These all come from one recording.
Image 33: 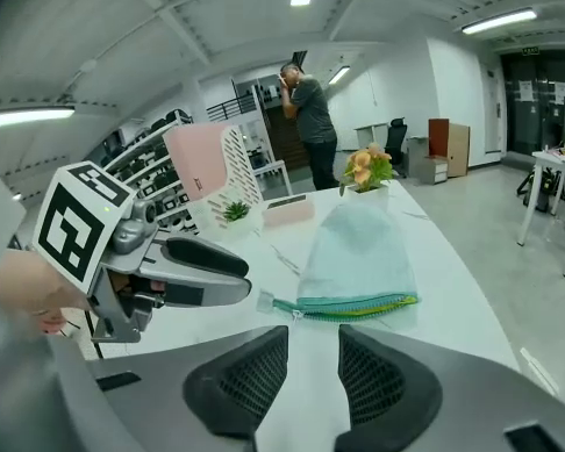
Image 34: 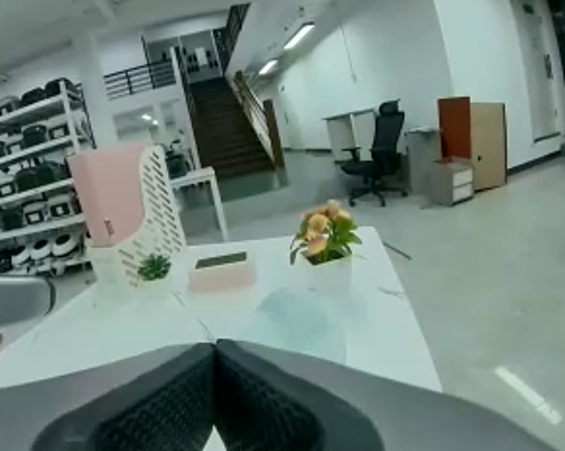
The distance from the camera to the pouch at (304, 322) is 37.3cm.
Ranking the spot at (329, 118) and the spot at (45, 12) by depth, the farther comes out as the spot at (329, 118).
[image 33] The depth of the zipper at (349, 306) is 15.6cm.
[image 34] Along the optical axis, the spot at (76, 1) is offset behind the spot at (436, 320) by 60.6cm.
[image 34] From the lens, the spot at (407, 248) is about 214.5cm away.
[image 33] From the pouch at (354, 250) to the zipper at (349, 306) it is 9.1cm.
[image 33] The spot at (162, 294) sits 13.0cm from the camera.
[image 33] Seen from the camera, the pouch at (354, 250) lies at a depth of 22.6cm.
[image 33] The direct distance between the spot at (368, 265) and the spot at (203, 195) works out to 42.8cm.
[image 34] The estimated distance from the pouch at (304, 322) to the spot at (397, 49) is 387.3cm.
